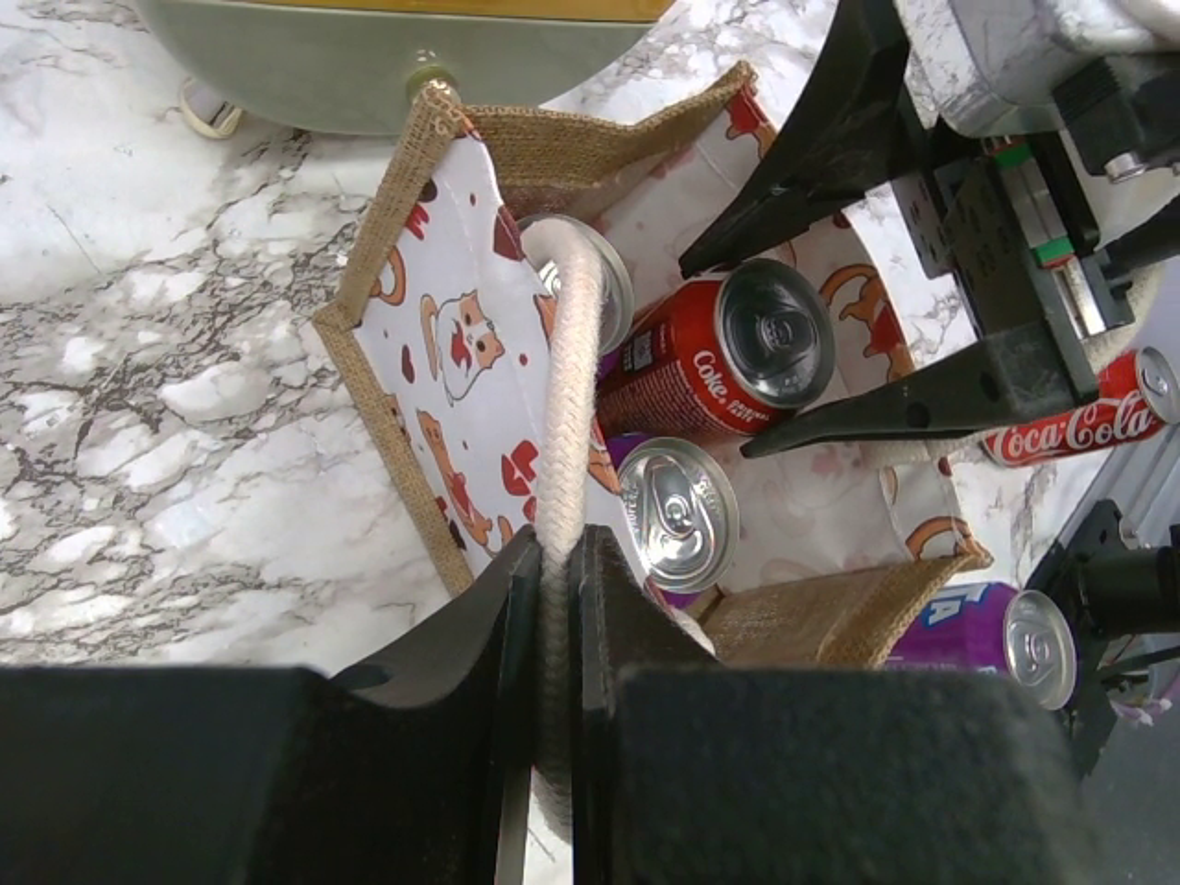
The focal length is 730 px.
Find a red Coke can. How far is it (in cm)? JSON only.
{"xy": [731, 354], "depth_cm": 24.1}
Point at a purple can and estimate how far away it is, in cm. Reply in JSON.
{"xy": [985, 627], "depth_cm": 33.0}
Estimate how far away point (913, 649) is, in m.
0.363
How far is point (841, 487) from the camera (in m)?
0.301
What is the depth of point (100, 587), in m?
0.253
